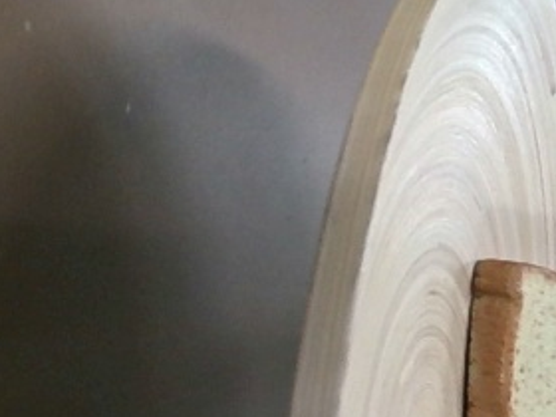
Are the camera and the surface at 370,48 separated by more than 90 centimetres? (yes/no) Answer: No
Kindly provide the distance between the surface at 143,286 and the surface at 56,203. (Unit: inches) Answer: 2 inches
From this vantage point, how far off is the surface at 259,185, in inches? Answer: 13 inches
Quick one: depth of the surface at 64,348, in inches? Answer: 9 inches
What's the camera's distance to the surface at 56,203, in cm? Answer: 22 centimetres
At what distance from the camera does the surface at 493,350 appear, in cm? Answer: 20 centimetres
